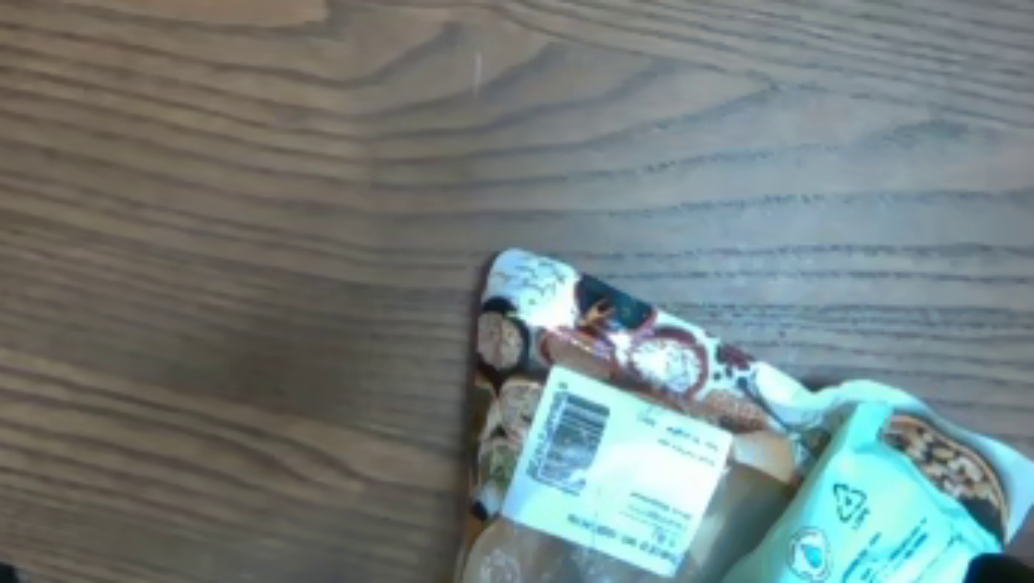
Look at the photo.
<question>How wide is the white barcode label at 623,461 where the fingers would close on it (cm)? Just the number.</question>
<answer>4.8</answer>
<question>From this vantage point, how far off is the white barcode label at 623,461 (cm)? Just the number.</question>
<answer>24.0</answer>
